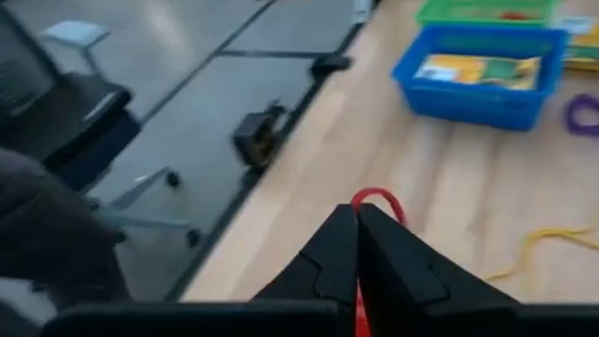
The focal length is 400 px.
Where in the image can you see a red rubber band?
(377, 201)

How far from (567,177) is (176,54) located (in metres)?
2.776

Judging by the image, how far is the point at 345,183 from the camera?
0.405m

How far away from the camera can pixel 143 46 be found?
3.036 metres

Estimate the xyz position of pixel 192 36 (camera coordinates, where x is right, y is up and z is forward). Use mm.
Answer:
(-783, 973, 2924)

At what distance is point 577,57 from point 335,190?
0.304 meters

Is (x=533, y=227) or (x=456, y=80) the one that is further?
(x=456, y=80)

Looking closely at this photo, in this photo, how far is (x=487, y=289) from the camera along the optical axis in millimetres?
61

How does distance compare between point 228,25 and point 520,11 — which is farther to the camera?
point 228,25

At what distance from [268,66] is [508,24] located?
6.477ft

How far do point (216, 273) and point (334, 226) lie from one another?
0.306 meters

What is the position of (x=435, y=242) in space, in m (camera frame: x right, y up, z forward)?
(0.114, -0.062, 0.331)

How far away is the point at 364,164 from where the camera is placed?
1.361 ft

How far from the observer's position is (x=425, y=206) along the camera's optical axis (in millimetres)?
359

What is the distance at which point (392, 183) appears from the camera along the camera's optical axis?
0.388 metres

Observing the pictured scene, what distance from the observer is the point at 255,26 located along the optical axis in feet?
9.068

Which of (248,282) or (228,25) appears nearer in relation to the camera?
(248,282)

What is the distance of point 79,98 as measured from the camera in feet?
4.259
